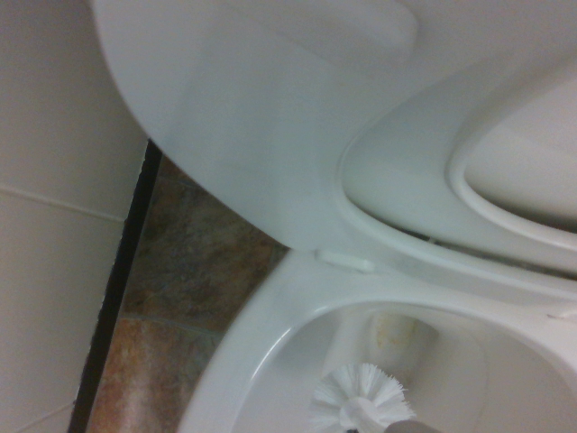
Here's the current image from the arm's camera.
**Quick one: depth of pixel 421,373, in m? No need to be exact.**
0.60

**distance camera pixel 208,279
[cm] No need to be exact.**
68

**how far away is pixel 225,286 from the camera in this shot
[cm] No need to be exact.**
67

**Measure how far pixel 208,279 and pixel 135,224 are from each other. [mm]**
112

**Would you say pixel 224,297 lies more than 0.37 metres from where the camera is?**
yep

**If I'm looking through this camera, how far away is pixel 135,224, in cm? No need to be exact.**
67

